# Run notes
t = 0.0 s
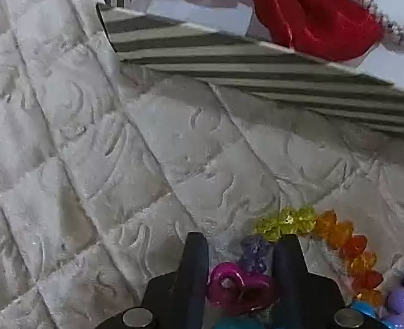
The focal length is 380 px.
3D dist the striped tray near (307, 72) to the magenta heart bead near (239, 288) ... 7.0 cm.
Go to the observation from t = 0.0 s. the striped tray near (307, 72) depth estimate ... 10.9 cm.
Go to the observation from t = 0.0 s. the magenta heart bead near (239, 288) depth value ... 11.9 cm.
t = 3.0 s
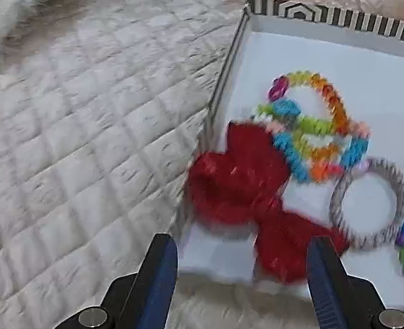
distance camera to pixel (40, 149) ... 28.6 cm.
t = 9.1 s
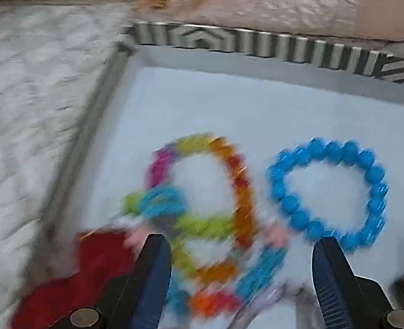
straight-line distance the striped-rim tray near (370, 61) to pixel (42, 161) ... 20.0 cm.
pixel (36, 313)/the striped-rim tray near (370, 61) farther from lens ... The striped-rim tray near (370, 61).
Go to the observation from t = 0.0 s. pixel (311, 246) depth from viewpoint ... 12.4 cm.
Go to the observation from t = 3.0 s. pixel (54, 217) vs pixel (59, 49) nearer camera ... Pixel (54, 217).
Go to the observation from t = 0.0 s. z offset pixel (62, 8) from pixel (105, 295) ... 3.4 cm.
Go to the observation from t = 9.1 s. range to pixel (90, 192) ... 19.7 cm.
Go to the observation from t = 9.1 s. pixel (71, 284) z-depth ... 15.7 cm.
